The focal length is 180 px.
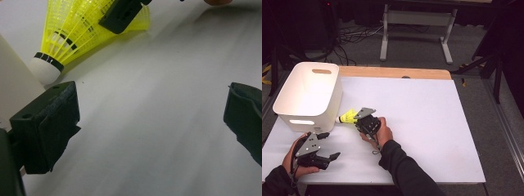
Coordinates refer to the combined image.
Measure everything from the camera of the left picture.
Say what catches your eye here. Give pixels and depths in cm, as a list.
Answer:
- shuttlecock [76, 28]: 17.2 cm

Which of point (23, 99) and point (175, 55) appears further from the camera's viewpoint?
point (175, 55)

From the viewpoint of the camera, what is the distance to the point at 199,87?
0.149 metres

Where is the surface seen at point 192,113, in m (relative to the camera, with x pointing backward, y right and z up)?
(-0.136, 0.048, -0.012)

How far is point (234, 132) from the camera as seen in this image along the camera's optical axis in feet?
0.279

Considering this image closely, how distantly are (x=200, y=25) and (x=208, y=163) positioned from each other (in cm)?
15.7

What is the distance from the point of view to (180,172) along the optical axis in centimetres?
11.2

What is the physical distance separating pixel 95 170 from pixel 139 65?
10.4 centimetres

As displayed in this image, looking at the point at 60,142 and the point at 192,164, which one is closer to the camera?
the point at 60,142

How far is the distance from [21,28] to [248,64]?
293 mm

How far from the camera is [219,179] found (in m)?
0.106

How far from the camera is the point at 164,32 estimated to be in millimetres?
204

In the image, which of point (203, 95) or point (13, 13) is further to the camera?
point (13, 13)

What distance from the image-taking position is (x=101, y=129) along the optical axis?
0.464 feet

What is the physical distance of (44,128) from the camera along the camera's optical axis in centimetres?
7.1

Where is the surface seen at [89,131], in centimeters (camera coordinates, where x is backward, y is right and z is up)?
(-14.3, -3.3, -2.6)

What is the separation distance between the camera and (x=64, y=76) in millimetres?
187

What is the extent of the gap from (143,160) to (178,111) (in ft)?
0.154
